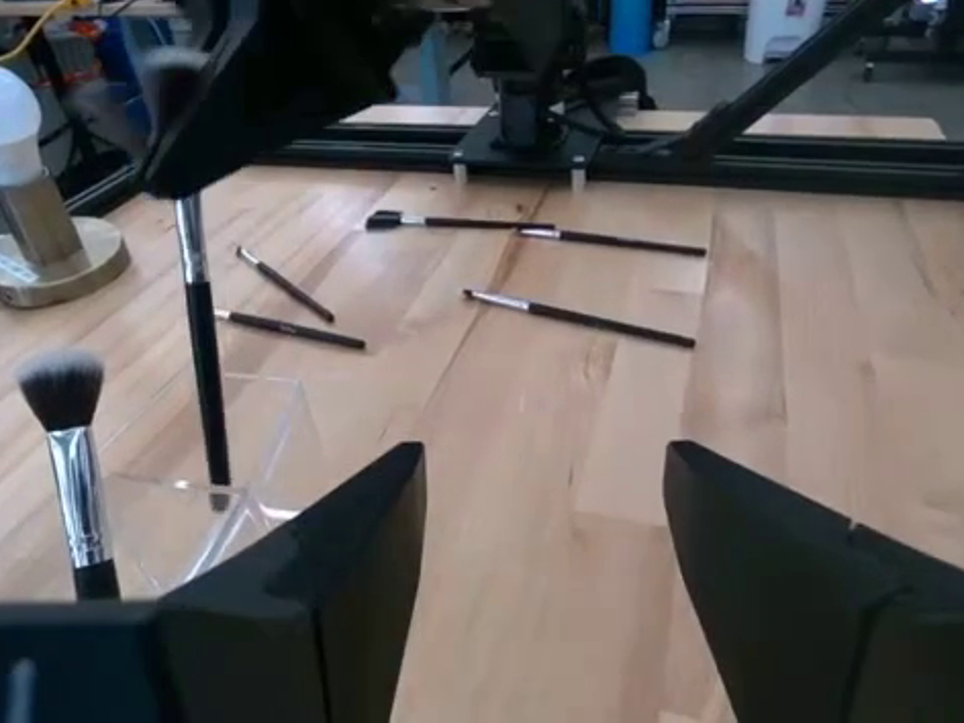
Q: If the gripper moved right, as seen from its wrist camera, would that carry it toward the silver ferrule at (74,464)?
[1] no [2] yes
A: 1
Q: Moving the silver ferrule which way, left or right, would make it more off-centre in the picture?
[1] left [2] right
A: 1
